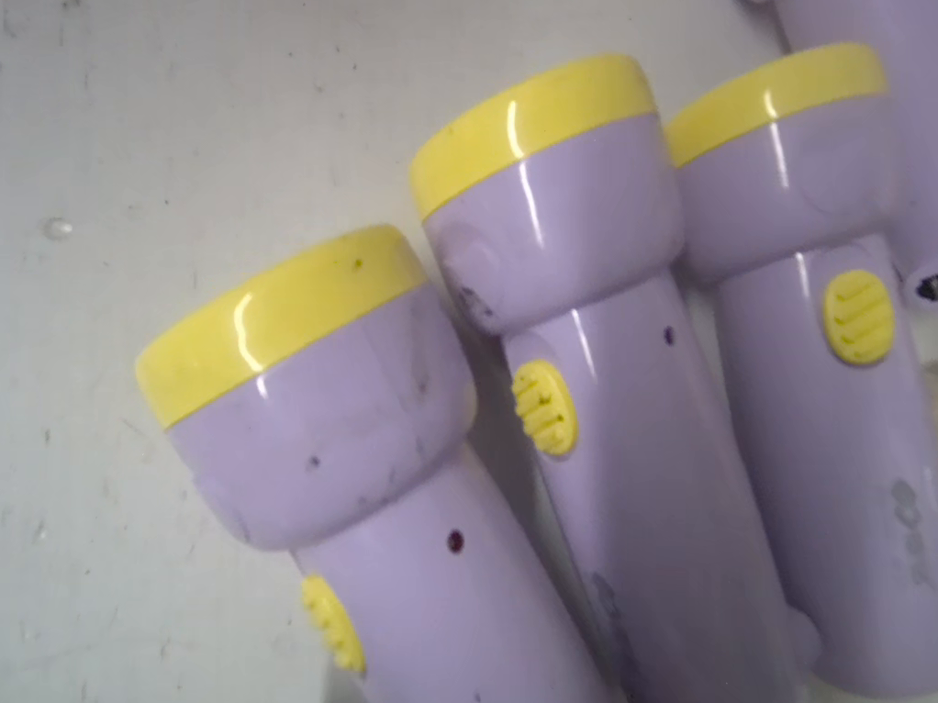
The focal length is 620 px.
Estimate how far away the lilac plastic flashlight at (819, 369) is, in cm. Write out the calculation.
Physical span ≈ 11.7 cm
Edges: (772, 64), (871, 695)
Apparent span = √((871 − 772)² + (695 − 64)²) = 639 px
Distance from the camera = focal length × physical span / apparent span = 620 × 11.7 / 639 = 11.4 cm
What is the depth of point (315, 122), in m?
0.12
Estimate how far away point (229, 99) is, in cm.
12.0
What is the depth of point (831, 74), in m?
0.11
